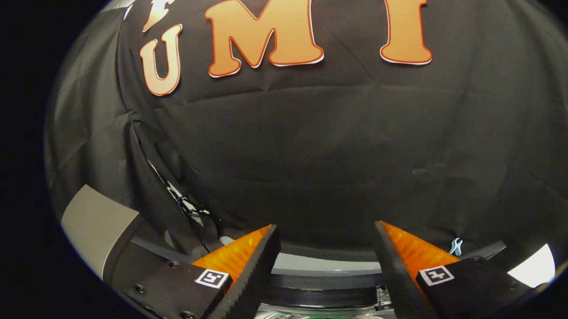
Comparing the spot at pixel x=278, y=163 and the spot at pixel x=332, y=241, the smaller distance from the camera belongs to the spot at pixel x=278, y=163.
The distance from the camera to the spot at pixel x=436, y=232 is 638 millimetres.
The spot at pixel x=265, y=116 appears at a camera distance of 602 millimetres.
